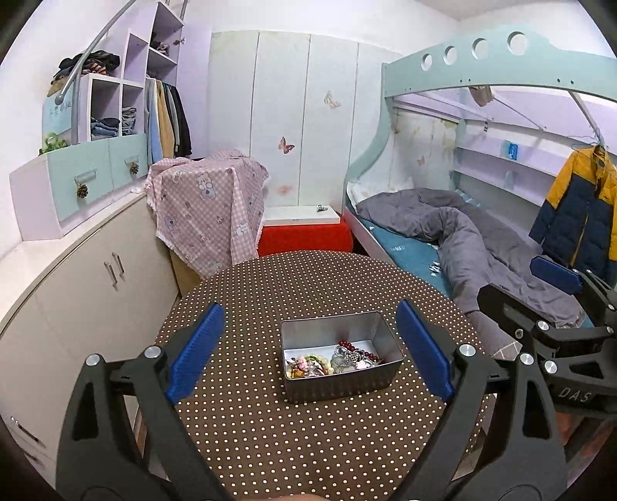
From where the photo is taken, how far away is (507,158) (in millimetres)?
1268

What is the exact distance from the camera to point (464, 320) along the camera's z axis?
0.373 metres

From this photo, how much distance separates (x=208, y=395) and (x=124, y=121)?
4.114ft

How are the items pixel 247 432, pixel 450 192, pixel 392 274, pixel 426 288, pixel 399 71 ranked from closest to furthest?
pixel 247 432
pixel 426 288
pixel 392 274
pixel 399 71
pixel 450 192

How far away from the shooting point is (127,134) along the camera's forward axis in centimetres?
84.9

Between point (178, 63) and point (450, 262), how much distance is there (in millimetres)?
2079

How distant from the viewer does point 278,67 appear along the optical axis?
1424mm

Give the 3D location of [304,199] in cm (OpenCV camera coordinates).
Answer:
(-3.8, -31.1, 191.3)

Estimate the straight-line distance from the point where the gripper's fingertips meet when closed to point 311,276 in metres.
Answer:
0.382

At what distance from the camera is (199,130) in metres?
1.443

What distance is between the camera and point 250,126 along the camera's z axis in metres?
1.591

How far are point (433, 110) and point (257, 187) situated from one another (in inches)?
65.73

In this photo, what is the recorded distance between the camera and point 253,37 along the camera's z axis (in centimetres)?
127.4

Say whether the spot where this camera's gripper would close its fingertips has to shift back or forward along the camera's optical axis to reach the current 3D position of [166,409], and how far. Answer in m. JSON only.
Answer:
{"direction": "back", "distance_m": 0.086}

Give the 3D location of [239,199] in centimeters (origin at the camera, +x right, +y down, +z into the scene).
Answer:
(-33.0, -18.1, 108.0)

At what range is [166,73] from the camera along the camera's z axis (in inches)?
46.25

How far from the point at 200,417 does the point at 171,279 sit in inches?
47.66

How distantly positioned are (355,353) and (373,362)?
31 millimetres

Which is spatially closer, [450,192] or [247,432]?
[247,432]

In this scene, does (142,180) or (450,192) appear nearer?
(142,180)

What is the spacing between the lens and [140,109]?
905 mm

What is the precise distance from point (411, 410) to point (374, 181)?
1.885 m

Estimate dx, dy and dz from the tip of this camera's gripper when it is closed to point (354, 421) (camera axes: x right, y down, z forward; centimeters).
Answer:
(5.5, 18.8, 9.2)

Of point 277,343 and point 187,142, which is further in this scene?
point 187,142

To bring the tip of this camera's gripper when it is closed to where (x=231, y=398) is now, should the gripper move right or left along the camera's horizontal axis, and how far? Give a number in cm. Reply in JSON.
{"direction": "left", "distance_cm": 10.0}

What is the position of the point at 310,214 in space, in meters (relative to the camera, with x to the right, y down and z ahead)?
(0.008, -0.178, 1.747)

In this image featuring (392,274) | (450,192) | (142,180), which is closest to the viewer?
(392,274)
